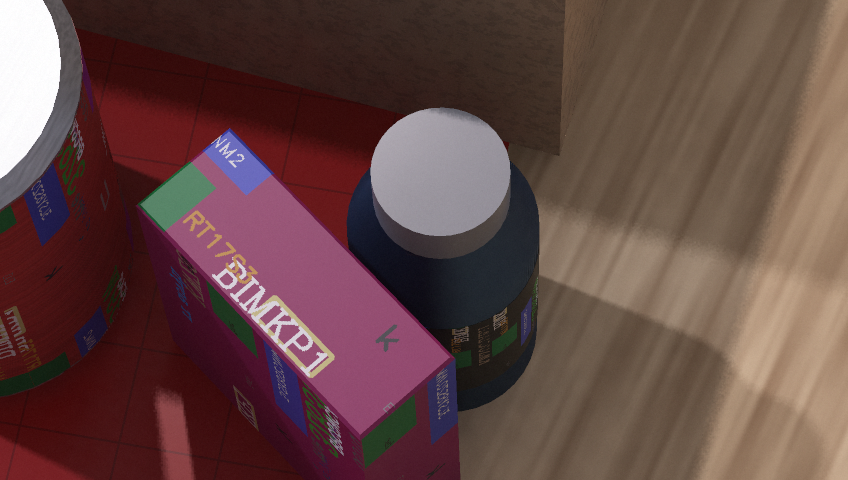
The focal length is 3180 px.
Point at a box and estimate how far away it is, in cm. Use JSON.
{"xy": [297, 325], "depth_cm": 67.9}
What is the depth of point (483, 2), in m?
0.720
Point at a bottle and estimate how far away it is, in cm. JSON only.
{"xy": [454, 243], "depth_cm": 68.0}
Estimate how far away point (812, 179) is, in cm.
78.2
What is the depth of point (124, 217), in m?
0.756
